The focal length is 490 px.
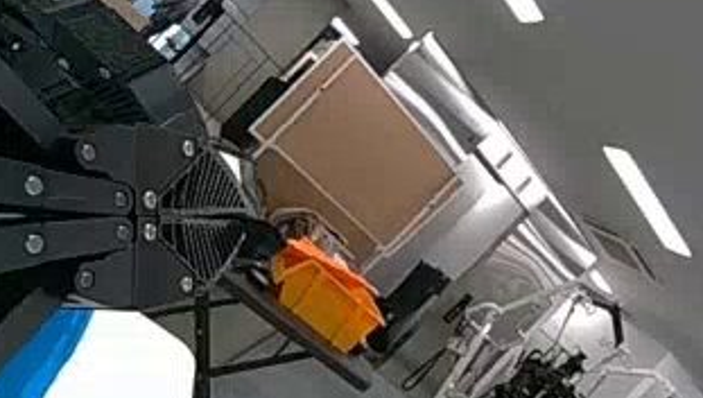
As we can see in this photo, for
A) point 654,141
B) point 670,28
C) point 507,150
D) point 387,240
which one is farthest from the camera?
point 507,150

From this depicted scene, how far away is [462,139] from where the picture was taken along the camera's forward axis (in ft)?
15.83

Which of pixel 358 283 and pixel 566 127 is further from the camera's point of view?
pixel 566 127

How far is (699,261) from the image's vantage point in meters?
3.73

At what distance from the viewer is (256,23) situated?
235.21 inches

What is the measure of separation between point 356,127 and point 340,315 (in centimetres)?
231.1

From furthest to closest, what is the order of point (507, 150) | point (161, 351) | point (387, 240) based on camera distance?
point (507, 150) → point (387, 240) → point (161, 351)

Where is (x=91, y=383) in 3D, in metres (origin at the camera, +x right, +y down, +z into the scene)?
(-0.292, 0.209, 0.577)

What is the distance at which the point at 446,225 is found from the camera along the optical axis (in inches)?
208.82

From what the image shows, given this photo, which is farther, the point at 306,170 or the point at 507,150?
the point at 507,150

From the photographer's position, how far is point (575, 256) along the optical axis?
5247 millimetres

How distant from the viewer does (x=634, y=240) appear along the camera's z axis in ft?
14.56

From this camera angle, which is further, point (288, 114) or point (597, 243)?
point (597, 243)

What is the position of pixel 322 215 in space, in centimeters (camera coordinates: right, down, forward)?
(-20.5, 12.6, 364.4)

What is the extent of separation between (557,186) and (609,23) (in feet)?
8.23

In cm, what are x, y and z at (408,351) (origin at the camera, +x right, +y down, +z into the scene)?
(57.5, 153.8, 486.9)

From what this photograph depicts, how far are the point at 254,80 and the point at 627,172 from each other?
424.2 centimetres

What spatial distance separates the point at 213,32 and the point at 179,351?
5.84 metres

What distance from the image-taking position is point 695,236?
3511 millimetres

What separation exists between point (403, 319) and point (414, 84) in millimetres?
2330

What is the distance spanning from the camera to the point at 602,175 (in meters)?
3.93

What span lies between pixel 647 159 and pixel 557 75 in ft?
2.84

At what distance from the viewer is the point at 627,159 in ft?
10.96
